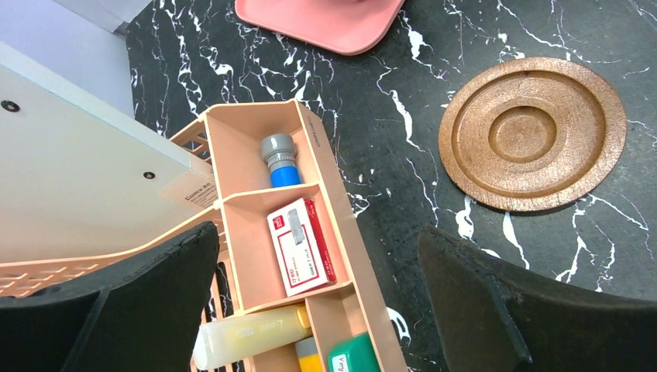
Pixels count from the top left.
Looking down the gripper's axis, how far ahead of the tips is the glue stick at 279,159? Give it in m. roughly 0.132 m
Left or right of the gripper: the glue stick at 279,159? left
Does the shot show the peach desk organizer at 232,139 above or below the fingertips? above
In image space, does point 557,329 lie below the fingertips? yes
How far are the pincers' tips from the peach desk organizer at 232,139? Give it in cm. roughly 17.0 cm
